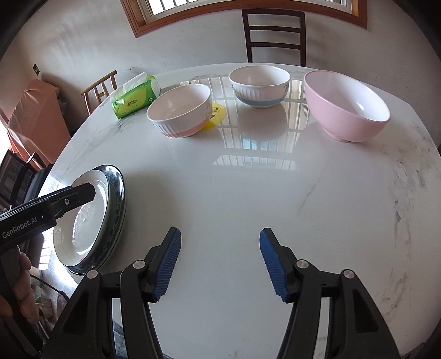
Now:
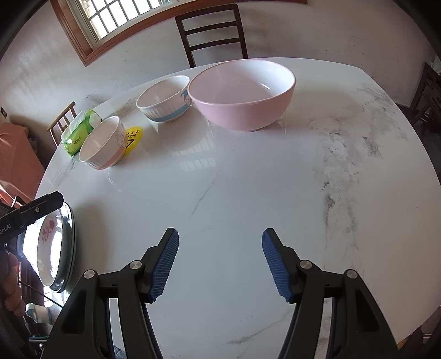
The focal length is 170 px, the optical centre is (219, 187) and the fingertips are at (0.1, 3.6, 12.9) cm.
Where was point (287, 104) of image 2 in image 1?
[380, 130]
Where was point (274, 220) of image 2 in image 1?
[367, 226]
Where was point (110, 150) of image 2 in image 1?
[197, 118]
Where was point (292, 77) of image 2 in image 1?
[386, 109]
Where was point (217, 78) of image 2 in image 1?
[327, 83]
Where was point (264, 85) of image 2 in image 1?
[359, 105]
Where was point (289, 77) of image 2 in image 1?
[385, 108]
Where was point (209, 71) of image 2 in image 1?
[320, 74]
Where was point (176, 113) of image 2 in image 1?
[271, 103]
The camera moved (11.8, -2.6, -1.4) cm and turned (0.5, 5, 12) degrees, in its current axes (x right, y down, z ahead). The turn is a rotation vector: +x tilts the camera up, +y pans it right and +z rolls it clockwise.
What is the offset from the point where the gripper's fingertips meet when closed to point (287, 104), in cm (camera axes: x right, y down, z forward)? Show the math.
Same point in image 1: (380, 130)
Lens distortion: too large to triangulate
Estimated depth ≈ 19.0 cm
Right of the camera ≈ 8.9 cm
Down from the camera ≈ -10.8 cm
Offset = (right, down, depth) - fingertips = (8.9, -10.8, 19.0) - (0.1, 3.6, 12.9) = (8.8, -14.4, 6.1) cm
Between the fingers? no
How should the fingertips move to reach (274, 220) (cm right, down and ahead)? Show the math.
Same point in image 1: (367, 226)
Lens distortion: too large to triangulate
Estimated depth ≈ 18.2 cm
Right of the camera ≈ 6.2 cm
Down from the camera ≈ 3.7 cm
Offset = (right, down, depth) - fingertips = (6.2, 3.7, 18.2) - (0.1, 3.6, 12.9) = (6.1, 0.1, 5.3) cm
Between the fingers? no
